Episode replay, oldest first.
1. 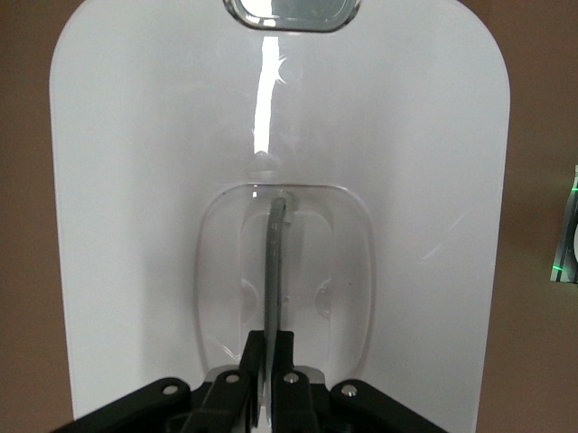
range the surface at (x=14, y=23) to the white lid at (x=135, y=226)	34.3 centimetres
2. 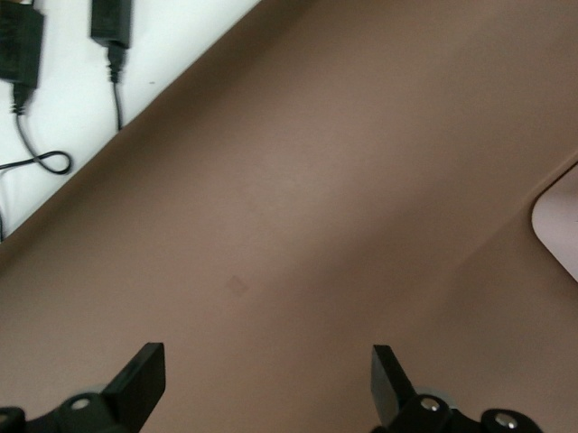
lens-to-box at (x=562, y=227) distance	38.9 centimetres
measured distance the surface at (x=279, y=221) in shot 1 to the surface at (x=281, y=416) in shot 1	10.2 centimetres
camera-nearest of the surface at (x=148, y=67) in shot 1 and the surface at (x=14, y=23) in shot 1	The surface at (x=148, y=67) in shot 1
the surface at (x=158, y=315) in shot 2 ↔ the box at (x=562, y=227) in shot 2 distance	53.1 centimetres
